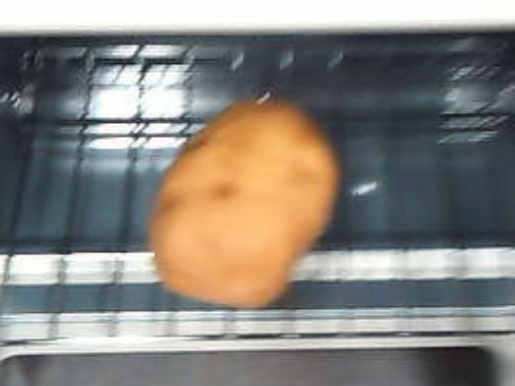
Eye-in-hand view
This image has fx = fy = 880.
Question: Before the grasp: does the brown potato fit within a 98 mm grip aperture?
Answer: Yes.

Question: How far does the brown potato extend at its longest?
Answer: 84 mm.

